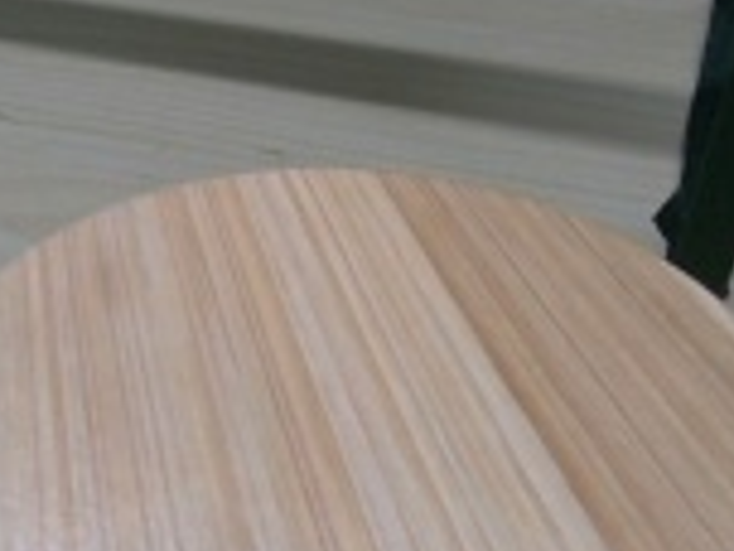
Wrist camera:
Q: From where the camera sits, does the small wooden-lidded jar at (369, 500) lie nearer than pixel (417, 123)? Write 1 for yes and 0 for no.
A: 1
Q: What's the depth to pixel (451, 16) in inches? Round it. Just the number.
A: 15
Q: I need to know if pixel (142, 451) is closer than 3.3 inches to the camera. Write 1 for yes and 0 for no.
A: 1
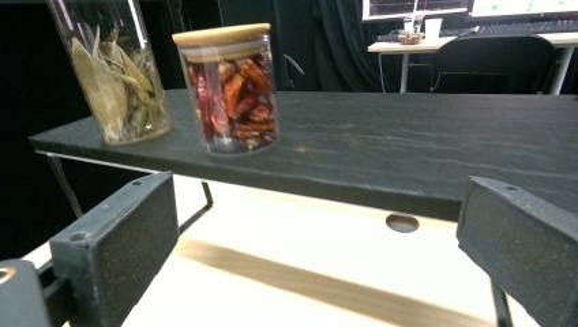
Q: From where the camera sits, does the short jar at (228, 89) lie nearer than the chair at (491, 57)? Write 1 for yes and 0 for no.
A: 1
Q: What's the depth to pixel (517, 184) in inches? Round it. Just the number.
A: 6
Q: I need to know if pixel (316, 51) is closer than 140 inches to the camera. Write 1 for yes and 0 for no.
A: 1
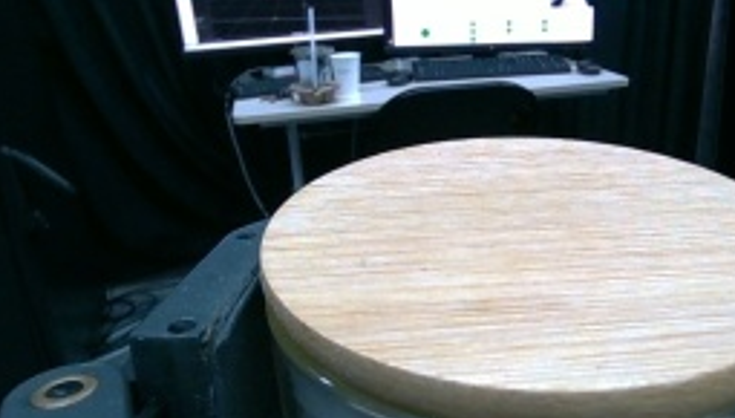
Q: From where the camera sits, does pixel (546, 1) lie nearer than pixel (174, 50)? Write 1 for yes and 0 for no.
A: 1
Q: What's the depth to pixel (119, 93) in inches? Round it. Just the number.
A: 79
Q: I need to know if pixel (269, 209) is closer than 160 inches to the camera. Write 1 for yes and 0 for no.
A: 1
